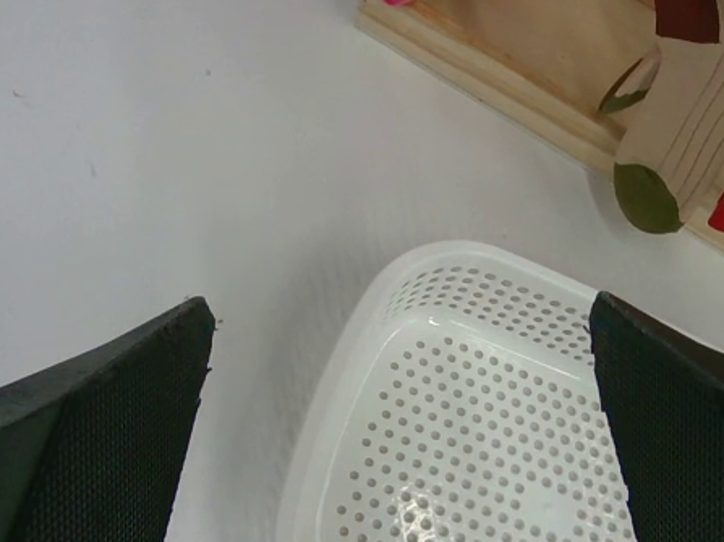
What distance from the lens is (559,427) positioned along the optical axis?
446 millimetres

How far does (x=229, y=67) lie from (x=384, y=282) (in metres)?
0.236

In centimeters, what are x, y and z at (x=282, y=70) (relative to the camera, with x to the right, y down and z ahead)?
(-6.3, -15.9, 49.7)

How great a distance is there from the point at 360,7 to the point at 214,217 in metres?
0.212

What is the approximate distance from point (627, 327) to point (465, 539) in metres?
0.328

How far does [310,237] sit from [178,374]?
32.9 cm

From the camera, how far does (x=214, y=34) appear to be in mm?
494

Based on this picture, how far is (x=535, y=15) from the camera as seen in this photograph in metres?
0.571

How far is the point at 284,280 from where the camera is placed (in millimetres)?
442

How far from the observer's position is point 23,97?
44.4 cm

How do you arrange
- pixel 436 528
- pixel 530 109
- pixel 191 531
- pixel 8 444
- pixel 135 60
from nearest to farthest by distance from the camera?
pixel 8 444, pixel 191 531, pixel 436 528, pixel 135 60, pixel 530 109

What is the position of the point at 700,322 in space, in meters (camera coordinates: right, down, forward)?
(0.277, 0.043, 0.506)

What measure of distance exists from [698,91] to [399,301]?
0.228 meters

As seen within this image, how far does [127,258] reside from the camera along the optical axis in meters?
0.424

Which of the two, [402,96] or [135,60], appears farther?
[402,96]

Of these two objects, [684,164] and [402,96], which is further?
[402,96]

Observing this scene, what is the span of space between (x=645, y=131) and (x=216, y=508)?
0.371 meters

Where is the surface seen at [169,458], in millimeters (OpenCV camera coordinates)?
(-37, 36, 127)

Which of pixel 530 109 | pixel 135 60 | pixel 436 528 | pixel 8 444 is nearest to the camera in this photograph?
pixel 8 444

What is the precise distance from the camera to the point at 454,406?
43.5 cm

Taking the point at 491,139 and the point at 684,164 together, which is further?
the point at 491,139

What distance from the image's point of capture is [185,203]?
444 millimetres

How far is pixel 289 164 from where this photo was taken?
472mm
